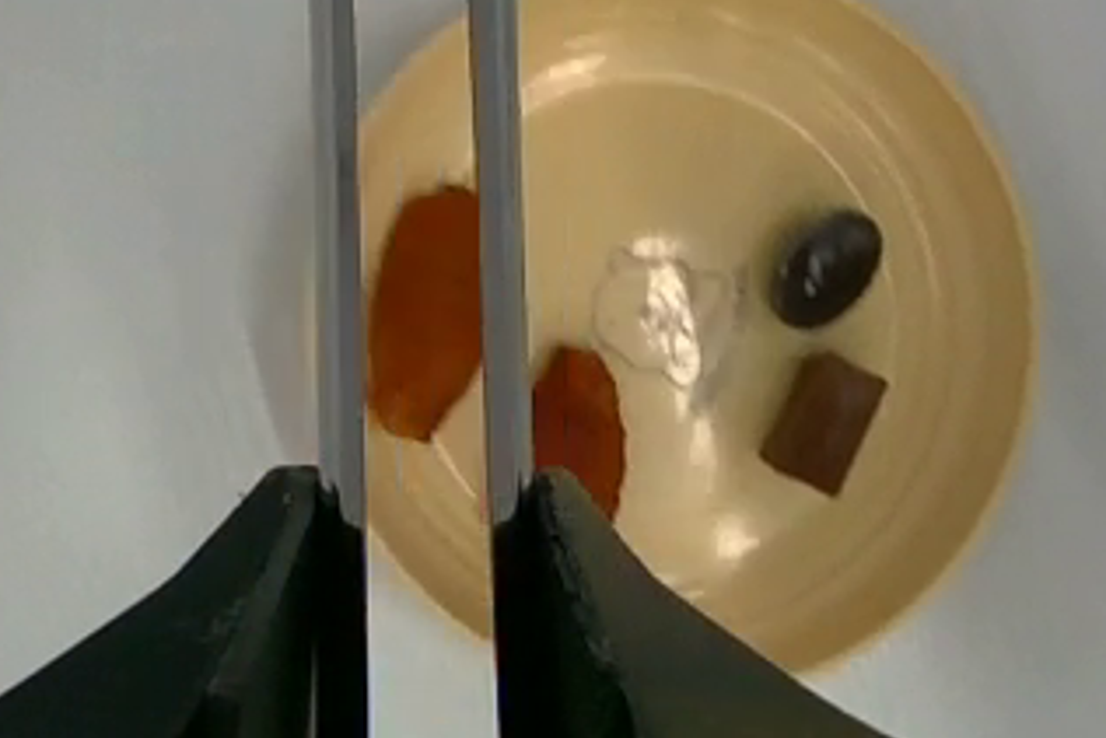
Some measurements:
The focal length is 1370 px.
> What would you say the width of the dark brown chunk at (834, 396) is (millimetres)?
Approximately 22 mm.
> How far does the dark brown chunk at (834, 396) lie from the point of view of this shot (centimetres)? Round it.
Approximately 37 cm.
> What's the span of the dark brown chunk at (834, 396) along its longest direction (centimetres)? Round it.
Approximately 3 cm.
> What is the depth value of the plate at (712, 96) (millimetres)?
Approximately 379 mm.
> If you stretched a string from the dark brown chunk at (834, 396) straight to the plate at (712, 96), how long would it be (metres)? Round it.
Approximately 0.09 m.
